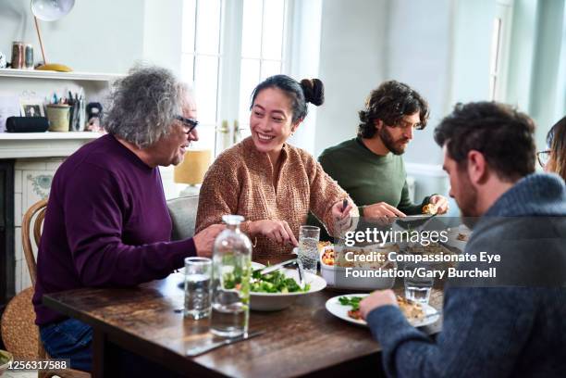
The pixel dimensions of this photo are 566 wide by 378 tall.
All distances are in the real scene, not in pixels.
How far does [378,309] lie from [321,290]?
52cm

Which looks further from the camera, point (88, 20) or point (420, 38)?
point (420, 38)

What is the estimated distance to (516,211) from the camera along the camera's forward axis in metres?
1.30

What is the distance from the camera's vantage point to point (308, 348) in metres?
1.50

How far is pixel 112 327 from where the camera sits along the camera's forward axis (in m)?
1.59

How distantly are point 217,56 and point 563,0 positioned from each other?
10.3 ft

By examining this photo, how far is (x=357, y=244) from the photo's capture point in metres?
2.52

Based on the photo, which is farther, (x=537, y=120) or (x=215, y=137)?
(x=537, y=120)

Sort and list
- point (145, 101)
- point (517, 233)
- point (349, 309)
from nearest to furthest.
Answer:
1. point (517, 233)
2. point (349, 309)
3. point (145, 101)

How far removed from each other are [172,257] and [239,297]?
0.39 metres

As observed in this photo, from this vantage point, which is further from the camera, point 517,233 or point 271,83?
point 271,83

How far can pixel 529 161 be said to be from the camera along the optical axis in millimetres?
1342

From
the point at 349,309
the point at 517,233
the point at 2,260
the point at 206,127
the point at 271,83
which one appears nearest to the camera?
the point at 517,233

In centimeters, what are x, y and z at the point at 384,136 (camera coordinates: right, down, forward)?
(45, -23, 322)

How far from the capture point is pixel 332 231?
2.74m

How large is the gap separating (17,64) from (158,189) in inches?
63.5

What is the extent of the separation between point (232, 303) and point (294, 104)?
1.24 m

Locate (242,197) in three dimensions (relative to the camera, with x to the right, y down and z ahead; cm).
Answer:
(-14, 3, 249)

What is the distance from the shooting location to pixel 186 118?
218 cm

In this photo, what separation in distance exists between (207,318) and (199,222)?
29.5 inches

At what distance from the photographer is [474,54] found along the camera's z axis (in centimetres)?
558

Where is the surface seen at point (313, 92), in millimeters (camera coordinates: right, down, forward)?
(114, -365, 2762)

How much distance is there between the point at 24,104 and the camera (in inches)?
140
